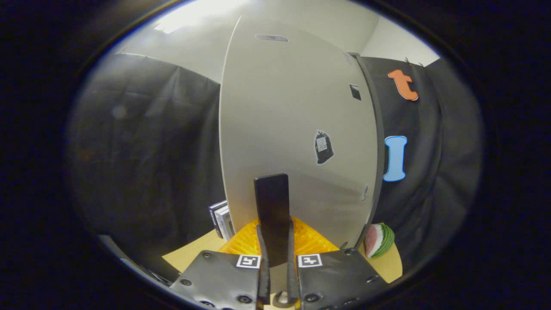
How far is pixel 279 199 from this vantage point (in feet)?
0.408

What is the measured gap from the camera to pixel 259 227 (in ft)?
0.384

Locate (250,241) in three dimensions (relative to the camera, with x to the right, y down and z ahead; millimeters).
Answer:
(-22, 72, 92)

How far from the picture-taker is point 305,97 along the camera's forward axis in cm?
15.3

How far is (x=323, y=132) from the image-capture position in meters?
0.168

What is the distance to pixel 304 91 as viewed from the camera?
5.99 inches

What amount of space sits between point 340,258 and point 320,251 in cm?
2.0

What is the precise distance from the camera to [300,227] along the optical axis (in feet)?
0.377

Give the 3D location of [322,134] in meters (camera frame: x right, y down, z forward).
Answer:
(0.054, -0.038, 0.167)

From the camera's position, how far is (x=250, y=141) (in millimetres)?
129

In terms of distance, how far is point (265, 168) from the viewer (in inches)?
5.39

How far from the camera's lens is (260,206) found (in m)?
0.117

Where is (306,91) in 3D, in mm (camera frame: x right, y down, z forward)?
(34, -99, 154)
